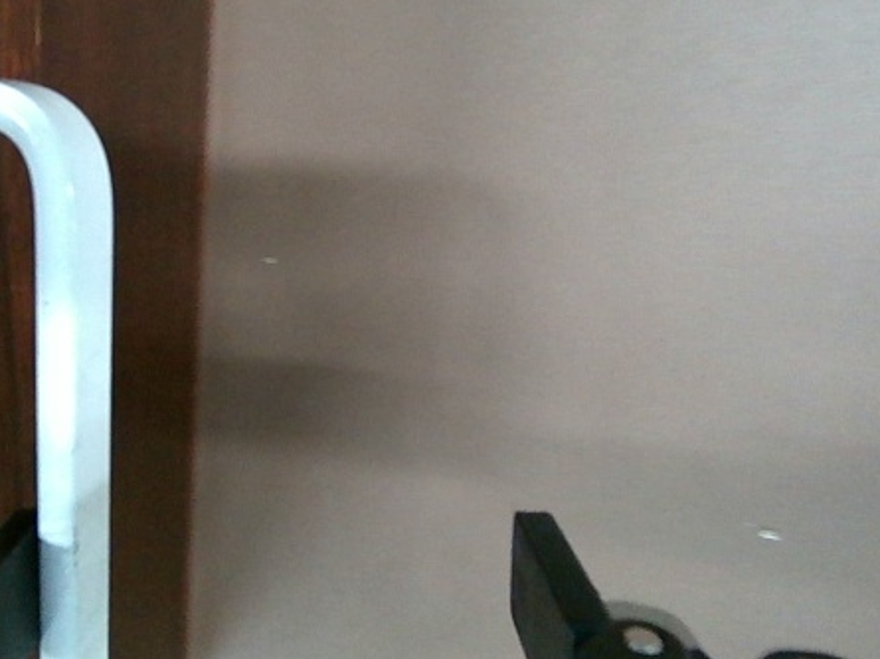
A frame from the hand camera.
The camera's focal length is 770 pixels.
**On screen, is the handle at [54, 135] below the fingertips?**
no

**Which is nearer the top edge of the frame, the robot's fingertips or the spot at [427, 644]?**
the robot's fingertips

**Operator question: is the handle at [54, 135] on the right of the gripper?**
no

